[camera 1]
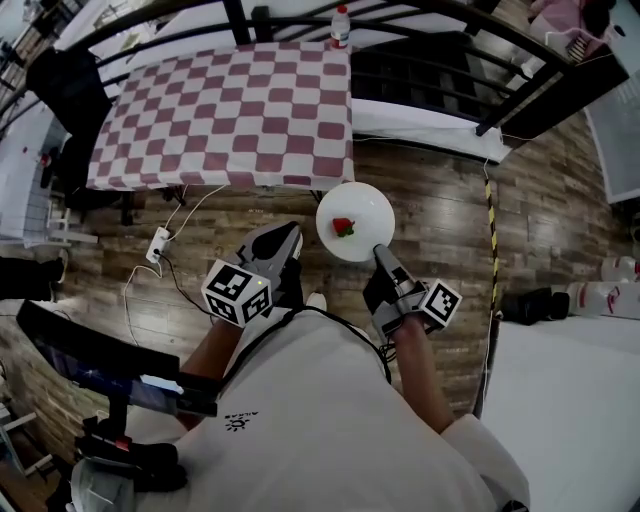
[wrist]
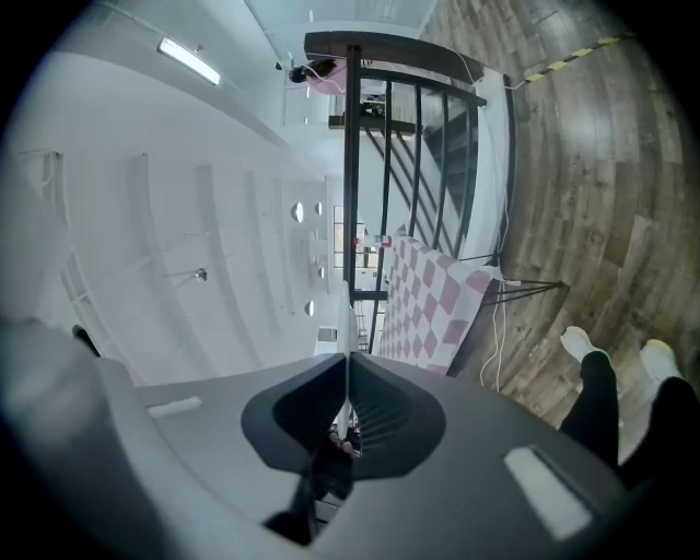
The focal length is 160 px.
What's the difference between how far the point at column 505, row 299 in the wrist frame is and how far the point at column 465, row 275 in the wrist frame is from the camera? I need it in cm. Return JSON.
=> {"value_cm": 52.3}
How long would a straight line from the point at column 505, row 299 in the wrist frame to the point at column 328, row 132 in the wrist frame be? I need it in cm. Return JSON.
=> {"value_cm": 382.9}
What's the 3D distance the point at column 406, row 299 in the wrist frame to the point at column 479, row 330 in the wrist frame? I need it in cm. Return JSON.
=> {"value_cm": 91.3}
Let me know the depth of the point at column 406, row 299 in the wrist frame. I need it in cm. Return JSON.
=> {"value_cm": 75.3}
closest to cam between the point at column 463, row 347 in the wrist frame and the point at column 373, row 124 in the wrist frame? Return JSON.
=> {"value": "point at column 463, row 347 in the wrist frame"}
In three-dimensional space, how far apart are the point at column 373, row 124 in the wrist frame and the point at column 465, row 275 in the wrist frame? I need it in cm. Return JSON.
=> {"value_cm": 267.1}
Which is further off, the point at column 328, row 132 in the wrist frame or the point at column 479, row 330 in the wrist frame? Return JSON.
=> {"value": "point at column 328, row 132 in the wrist frame"}
